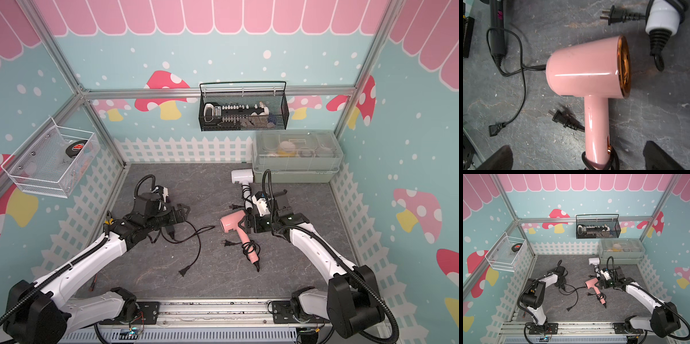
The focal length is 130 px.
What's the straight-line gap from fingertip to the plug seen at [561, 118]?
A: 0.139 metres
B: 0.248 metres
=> A
